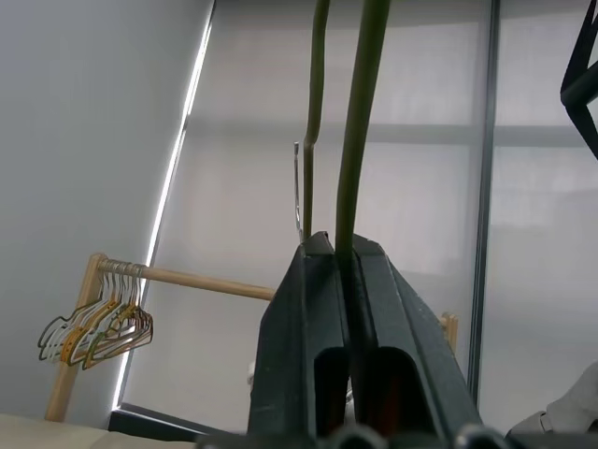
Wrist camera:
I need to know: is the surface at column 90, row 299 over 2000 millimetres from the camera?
No.
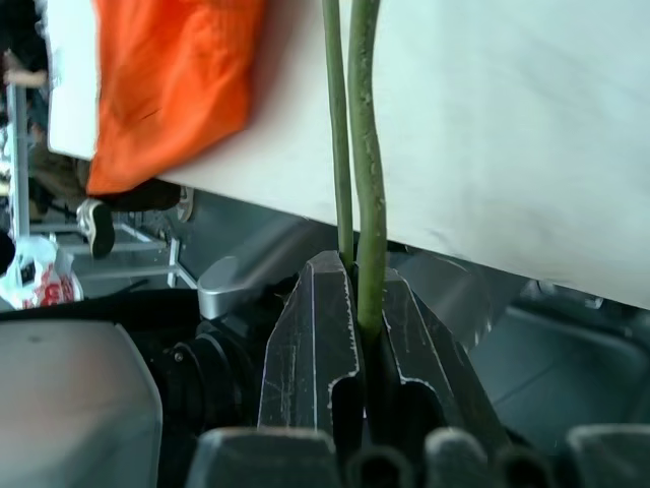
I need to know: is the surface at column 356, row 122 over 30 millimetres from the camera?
Yes.
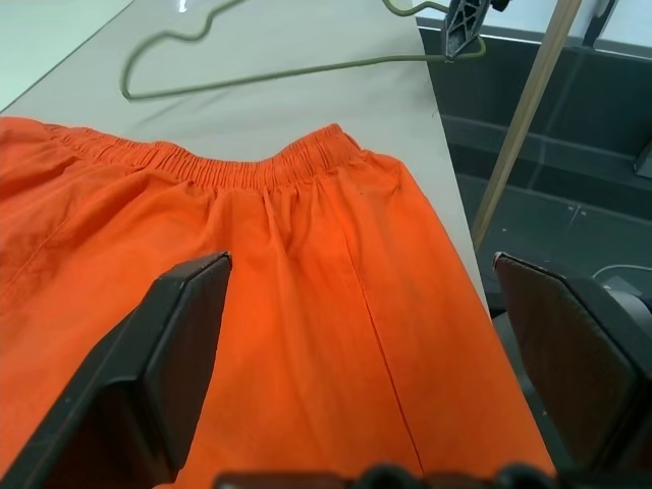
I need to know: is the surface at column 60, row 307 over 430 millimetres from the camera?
No.
